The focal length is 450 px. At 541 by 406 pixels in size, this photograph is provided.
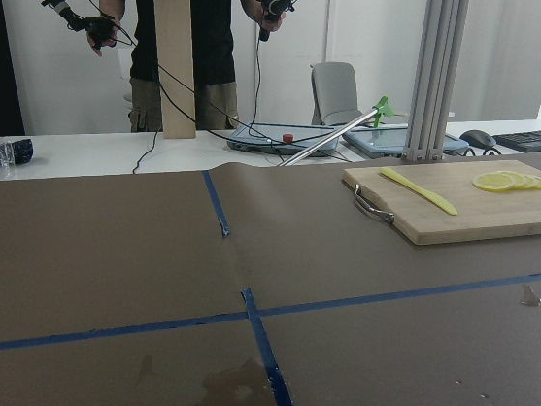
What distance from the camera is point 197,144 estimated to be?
1.284m

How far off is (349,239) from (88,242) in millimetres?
302

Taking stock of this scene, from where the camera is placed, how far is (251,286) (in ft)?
1.449

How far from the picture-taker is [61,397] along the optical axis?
1.012ft

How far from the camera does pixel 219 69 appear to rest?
1655 millimetres

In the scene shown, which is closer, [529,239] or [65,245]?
[65,245]

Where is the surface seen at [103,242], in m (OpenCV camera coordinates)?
(-0.191, 0.045, 0.516)

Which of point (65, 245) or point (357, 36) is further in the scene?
point (357, 36)

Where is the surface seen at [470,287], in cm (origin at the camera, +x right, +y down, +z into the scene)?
(20.0, 8.4, 45.0)

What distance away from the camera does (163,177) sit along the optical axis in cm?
72.4

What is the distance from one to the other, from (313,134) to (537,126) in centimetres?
90.1

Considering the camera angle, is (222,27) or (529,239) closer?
(529,239)

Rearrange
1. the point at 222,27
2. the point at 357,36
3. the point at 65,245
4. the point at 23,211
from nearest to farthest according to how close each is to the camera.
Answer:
the point at 65,245
the point at 23,211
the point at 222,27
the point at 357,36

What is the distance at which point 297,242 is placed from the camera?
1.732 ft

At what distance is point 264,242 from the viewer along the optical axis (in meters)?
0.526

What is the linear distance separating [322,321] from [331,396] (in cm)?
8.5

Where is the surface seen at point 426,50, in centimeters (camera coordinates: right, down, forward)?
(25.6, -25.1, 74.4)

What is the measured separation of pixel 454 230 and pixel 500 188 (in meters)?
0.171

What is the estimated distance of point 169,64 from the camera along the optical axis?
1.244m

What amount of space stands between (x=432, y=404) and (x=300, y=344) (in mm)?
107

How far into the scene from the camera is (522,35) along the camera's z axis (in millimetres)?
2410

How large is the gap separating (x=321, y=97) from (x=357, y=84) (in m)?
0.773

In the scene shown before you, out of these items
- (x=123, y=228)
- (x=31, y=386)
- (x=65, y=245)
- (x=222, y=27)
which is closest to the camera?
(x=31, y=386)
